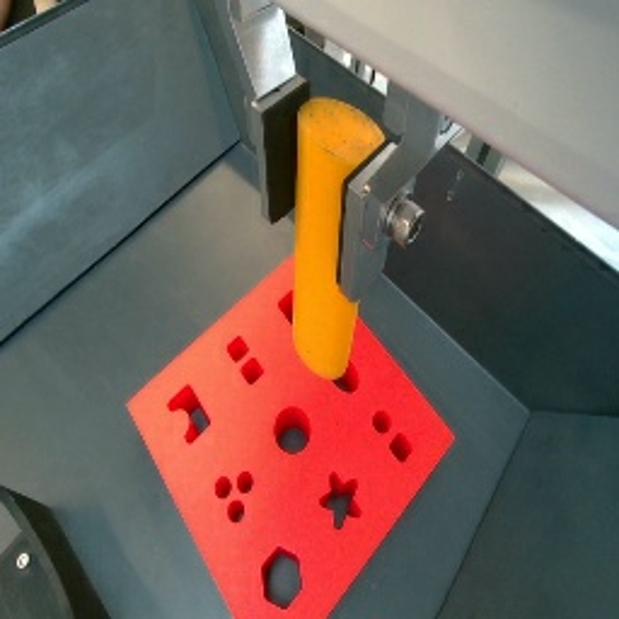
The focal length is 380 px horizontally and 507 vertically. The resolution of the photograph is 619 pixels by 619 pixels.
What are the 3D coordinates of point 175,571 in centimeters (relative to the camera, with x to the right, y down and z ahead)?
(-12.2, 18.9, 35.8)

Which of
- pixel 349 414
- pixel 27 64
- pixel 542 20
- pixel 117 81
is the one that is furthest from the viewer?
pixel 117 81

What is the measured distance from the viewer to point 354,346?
1.319 ft

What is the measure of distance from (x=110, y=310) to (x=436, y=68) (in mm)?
478

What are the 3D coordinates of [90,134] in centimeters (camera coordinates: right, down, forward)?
(-27.3, -16.9, 48.2)

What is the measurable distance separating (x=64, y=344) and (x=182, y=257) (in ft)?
0.525

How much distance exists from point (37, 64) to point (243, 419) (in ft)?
1.340

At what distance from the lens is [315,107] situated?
0.449 ft

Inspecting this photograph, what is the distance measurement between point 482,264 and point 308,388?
0.213 meters

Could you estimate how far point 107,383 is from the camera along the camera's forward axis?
16.90 inches

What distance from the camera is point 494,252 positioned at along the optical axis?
393mm

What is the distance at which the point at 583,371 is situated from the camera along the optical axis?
14.66 inches

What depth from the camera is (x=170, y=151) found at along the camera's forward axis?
1.754 ft

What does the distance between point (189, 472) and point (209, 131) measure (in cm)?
38.2

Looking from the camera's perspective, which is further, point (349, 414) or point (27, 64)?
point (27, 64)

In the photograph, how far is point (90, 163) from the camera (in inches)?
18.99

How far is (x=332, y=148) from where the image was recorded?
0.126 meters

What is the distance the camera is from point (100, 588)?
0.351 m

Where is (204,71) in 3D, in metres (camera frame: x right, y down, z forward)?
(-0.146, -0.265, 0.556)

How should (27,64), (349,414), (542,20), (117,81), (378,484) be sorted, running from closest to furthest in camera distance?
(542,20)
(378,484)
(349,414)
(27,64)
(117,81)

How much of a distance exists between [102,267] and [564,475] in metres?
0.555

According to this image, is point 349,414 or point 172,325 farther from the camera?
point 172,325
